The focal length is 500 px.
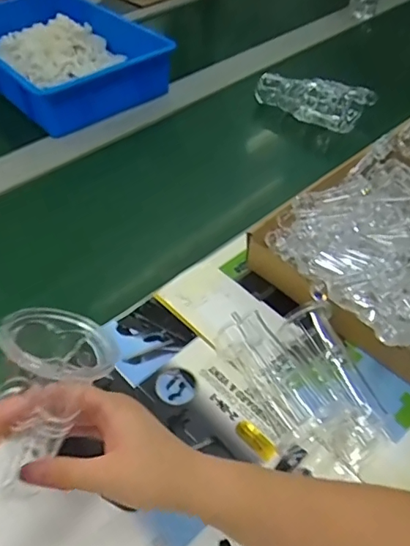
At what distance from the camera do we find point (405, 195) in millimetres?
636

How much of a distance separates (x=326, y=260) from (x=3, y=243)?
613 millimetres

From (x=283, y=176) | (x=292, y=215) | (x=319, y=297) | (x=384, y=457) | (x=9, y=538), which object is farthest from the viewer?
(x=283, y=176)

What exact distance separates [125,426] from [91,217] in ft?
2.223

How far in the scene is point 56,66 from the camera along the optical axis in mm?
920

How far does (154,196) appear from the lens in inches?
39.09

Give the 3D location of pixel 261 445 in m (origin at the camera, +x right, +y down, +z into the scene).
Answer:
(0.052, 0.157, 0.464)

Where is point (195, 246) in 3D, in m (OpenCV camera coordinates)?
(-0.019, -0.056, 1.035)

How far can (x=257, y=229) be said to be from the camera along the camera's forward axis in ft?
1.951

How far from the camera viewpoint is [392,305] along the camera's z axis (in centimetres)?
49.4

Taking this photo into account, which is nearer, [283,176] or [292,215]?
[292,215]

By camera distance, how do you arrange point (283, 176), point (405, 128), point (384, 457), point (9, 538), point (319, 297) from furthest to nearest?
point (283, 176) > point (405, 128) > point (319, 297) > point (384, 457) > point (9, 538)

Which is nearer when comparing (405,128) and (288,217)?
(288,217)

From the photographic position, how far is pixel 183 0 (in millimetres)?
1299

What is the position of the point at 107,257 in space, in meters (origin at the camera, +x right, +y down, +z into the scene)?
(-0.197, -0.032, 1.003)

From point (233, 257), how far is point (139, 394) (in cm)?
20.3

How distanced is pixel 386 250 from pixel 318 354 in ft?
0.512

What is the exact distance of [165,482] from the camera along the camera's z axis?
34.5 cm

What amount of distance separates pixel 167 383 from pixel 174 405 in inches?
1.04

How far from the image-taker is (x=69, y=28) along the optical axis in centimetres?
98.2

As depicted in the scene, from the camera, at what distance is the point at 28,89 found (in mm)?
786

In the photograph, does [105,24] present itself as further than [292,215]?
Yes

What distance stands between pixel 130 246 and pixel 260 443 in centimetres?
62.0
